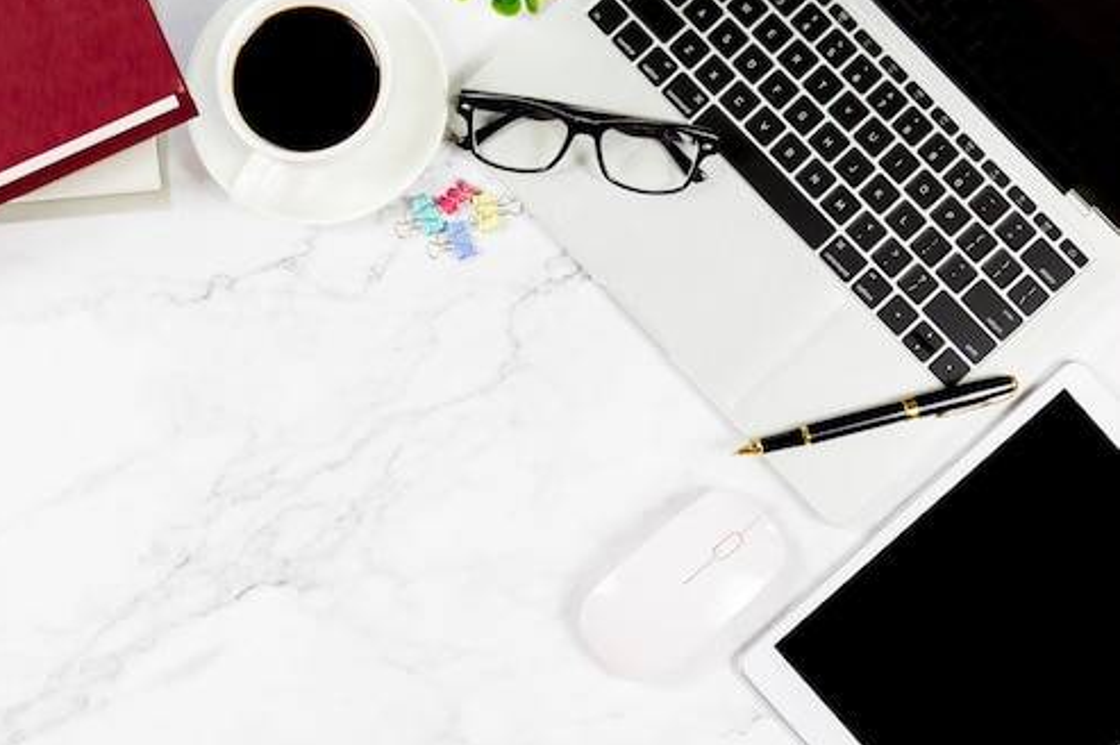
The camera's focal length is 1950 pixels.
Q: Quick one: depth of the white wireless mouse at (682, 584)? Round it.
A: The depth is 95 centimetres.
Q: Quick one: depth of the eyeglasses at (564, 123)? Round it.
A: The depth is 95 centimetres.
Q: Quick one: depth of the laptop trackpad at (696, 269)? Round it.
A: The depth is 95 centimetres.
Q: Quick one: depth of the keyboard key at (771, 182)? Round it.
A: The depth is 95 centimetres.
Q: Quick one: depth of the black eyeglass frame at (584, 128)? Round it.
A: The depth is 94 centimetres.
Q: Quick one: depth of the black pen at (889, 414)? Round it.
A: The depth is 94 centimetres.
